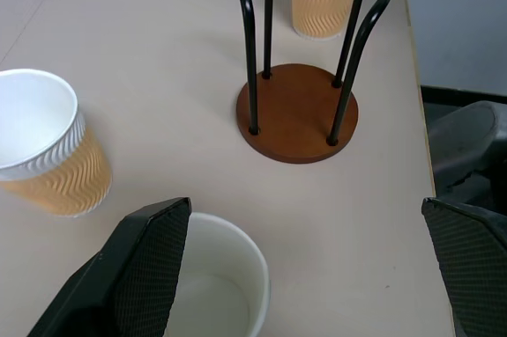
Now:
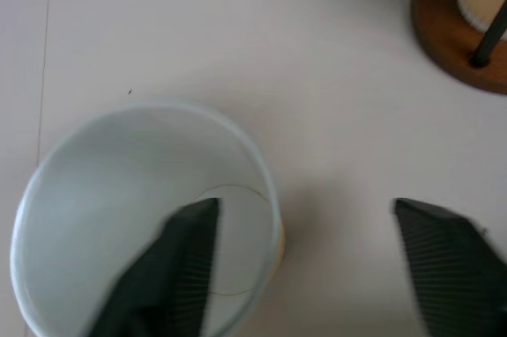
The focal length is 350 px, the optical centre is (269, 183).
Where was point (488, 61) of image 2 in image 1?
[260, 129]
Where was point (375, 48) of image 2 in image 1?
[208, 106]
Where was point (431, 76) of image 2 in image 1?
[231, 130]
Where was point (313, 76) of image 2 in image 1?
[167, 109]
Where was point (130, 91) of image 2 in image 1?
hidden
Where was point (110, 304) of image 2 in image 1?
on the gripper
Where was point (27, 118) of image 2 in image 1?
out of view
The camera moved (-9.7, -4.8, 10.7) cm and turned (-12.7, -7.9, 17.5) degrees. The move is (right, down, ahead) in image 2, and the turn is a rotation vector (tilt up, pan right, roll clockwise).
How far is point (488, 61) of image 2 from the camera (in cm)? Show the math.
Same point in image 1: (260, 129)
Lens distortion: small
With the camera's turn undone = (260, 129) rotated by (12.7, 7.9, -17.5) degrees = (280, 44)
Parallax in x = 280 - 488 = -208 px
Pixels from centre = 280 - 269 = 11 px
Depth = (focal length × move right - pixels from centre × move ahead) / parallax = (350 × (-9.7) - 11 × 10.7) / (-208) = (-3395 - 117.7) / (-208) = -3512.7 / (-208) = 16.9 cm
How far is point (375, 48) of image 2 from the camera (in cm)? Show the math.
Same point in image 1: (208, 106)
Lens distortion: small
With the camera's turn undone = (208, 106) rotated by (12.7, 7.9, -17.5) degrees = (220, 39)
Parallax in x = 220 - 375 = -155 px
Pixels from centre = 220 - 269 = -49 px
Depth = (focal length × move right - pixels from centre × move ahead) / parallax = (350 × (-9.7) - (-49) × 10.7) / (-155) = (-3395 - (-524.3)) / (-155) = -2870.7 / (-155) = 18.5 cm
